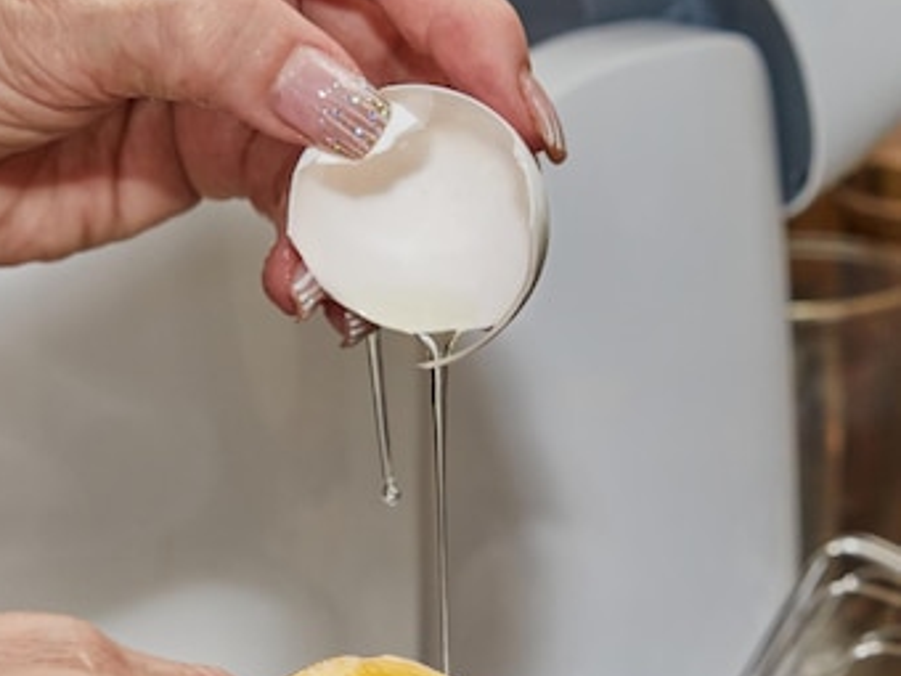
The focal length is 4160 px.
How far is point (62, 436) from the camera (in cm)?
93.7
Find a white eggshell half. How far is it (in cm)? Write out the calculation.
Pixel: (425, 218)
Endpoints: (300, 253), (541, 184)
Apparent span = √((541 − 300)² + (253 − 184)²) = 251 px
Physical span ≈ 4.2 cm
Distance from the camera = focal length × physical span / apparent span = 4160 × 4.2 / 251 = 69.6 cm
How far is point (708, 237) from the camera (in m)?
0.857
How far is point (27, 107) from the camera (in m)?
0.757
